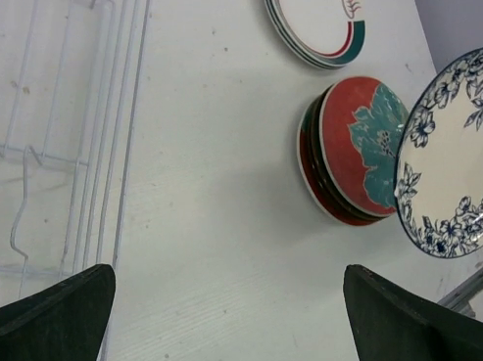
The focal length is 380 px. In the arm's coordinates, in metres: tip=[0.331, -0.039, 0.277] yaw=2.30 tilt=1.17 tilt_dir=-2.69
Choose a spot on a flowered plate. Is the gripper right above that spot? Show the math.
Flowered plate: at (467, 152)
Where the gripper would land: (88, 294)
Error right in the picture ≈ 0.335 m
Error up in the picture ≈ 0.148 m
Picture right, in the arm's axes = (cos(yaw), sin(yaw)) = (cos(2.30), sin(2.30)) = (-0.666, 0.746)
Picture up, in the arm's axes = (-sin(yaw), cos(yaw)) = (-0.746, -0.666)
Move = error right × picture right + error up × picture up = 0.335 × (-0.666, 0.746) + 0.148 × (-0.746, -0.666) = (-0.334, 0.151) m
New position = tip + move = (0.331, -0.039) + (-0.334, 0.151) = (-0.003, 0.112) m
Length of the move = √((-0.334)² + 0.151²) = 0.367 m
Lined up (within 0.02 m)? 0.367 ≥ 0.02, so no
